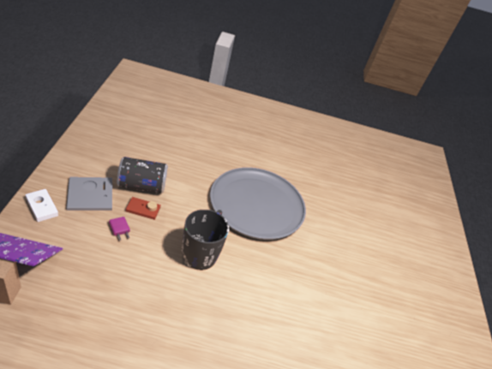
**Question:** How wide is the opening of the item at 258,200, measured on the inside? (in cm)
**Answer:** 23.5

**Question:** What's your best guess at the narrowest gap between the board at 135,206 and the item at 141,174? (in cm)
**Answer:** 1.9

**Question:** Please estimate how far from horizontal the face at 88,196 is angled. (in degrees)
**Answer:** 0

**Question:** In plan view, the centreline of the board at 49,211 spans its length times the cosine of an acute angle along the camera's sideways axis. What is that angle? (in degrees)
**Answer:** 54

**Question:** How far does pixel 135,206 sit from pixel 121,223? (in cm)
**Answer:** 6.5

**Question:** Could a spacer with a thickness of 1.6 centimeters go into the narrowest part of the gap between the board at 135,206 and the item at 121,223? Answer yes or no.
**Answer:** Yes.

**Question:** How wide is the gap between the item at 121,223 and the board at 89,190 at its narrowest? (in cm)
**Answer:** 3.4

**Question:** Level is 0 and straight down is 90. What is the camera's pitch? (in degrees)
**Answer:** 42

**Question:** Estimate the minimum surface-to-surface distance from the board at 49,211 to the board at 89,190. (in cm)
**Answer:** 2.2

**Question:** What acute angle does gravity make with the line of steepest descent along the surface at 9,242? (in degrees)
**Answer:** 51

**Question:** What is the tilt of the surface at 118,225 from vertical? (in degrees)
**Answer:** 90

